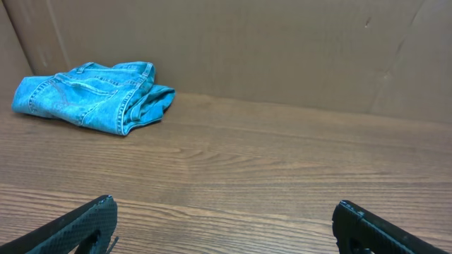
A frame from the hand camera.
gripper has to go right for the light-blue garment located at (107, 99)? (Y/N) N
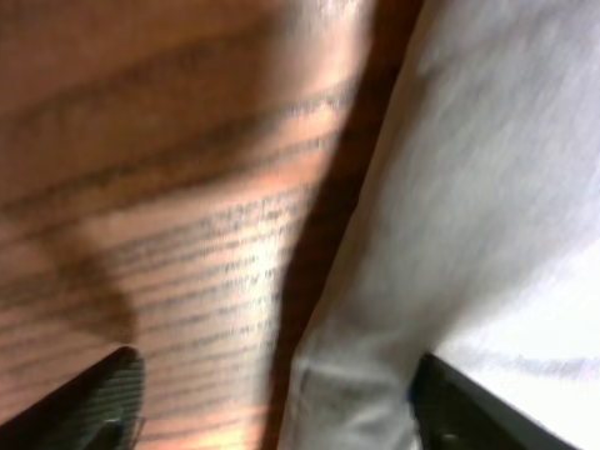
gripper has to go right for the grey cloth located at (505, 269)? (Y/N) Y
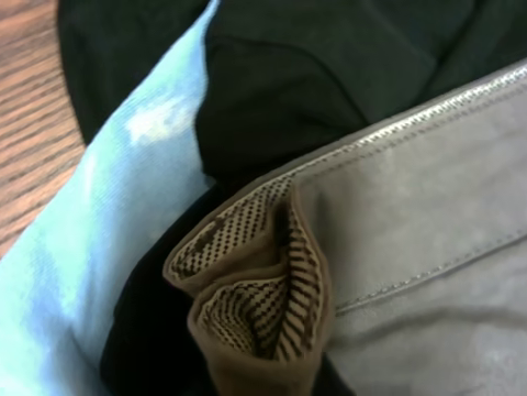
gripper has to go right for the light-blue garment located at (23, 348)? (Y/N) N
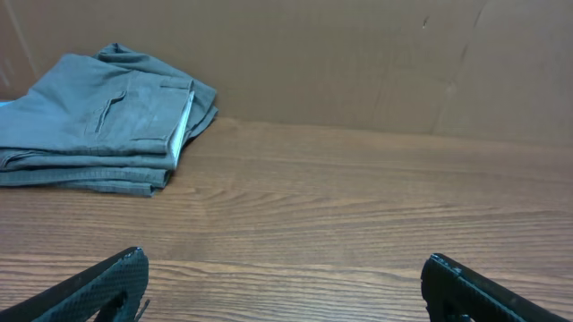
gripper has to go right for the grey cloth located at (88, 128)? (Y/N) N
